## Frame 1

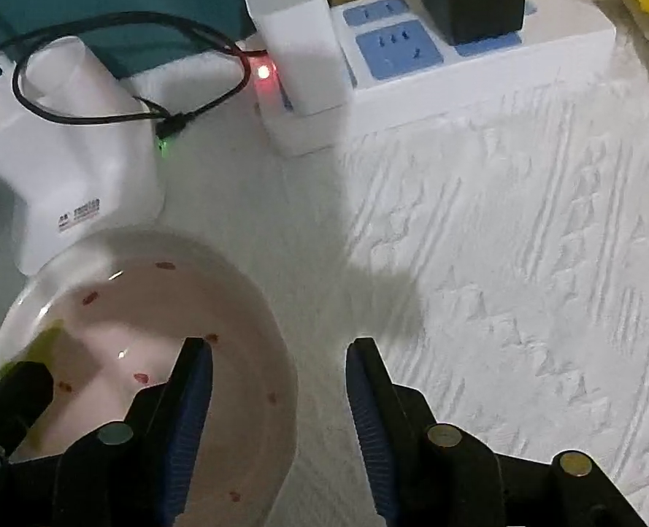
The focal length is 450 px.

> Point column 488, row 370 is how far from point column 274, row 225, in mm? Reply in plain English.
It's about 109 mm.
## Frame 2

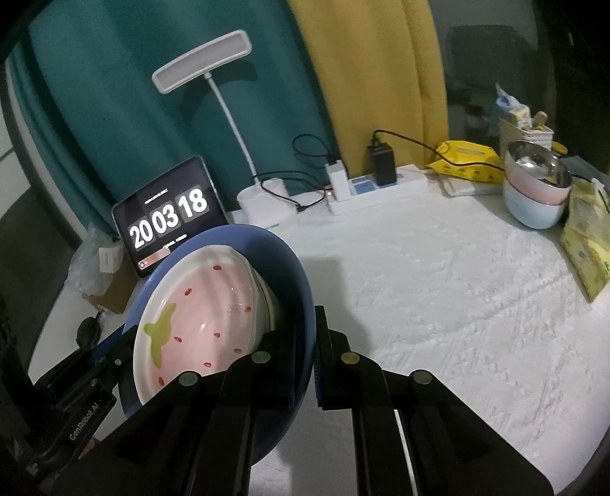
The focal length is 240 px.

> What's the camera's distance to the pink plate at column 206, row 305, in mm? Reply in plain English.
Looks like 172 mm.
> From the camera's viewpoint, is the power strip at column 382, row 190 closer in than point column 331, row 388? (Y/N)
N
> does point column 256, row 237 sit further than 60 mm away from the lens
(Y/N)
Y
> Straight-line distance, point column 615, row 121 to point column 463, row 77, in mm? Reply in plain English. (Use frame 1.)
Roughly 83 mm in a straight line.
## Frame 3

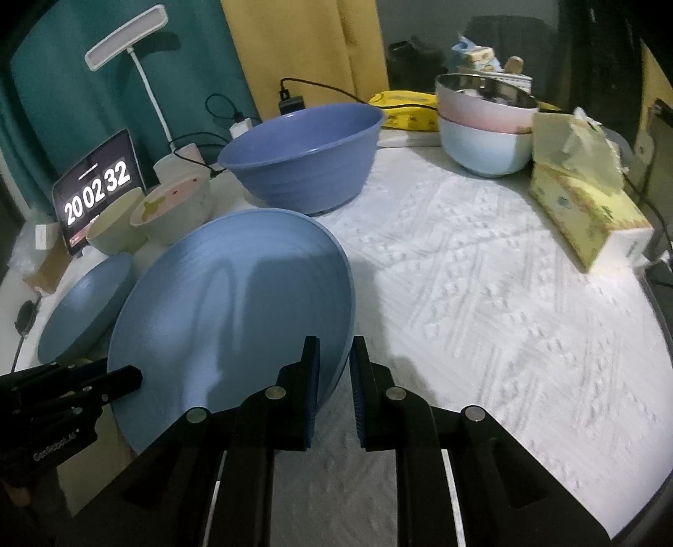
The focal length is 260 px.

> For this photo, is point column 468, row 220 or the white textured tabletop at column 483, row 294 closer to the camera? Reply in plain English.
It looks like the white textured tabletop at column 483, row 294 is nearer.
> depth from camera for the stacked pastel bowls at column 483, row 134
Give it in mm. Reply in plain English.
It's roughly 190 mm from the lens.
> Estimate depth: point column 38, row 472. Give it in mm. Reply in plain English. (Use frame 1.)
Looks like 67 mm.
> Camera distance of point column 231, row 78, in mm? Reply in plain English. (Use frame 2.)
That's 304 mm.
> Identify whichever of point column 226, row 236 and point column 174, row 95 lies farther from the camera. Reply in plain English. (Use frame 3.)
Point column 174, row 95 is further.
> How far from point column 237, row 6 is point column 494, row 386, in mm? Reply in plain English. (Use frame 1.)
About 229 mm, straight-line.
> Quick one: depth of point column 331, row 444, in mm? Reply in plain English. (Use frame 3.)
Point column 331, row 444 sits about 119 mm away.
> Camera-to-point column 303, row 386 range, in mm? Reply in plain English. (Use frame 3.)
About 84 mm from the camera.
